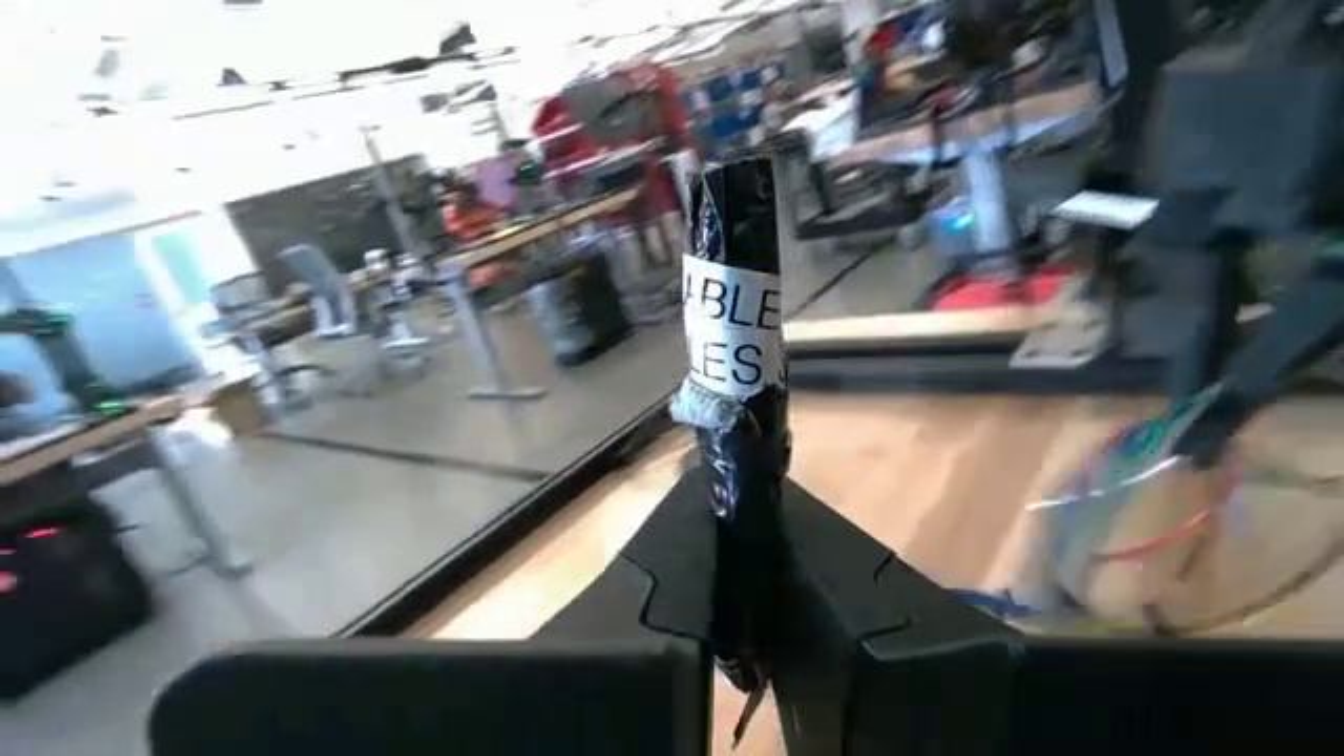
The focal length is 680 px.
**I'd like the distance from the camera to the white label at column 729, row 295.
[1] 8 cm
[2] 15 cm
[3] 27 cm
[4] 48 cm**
[1] 8 cm

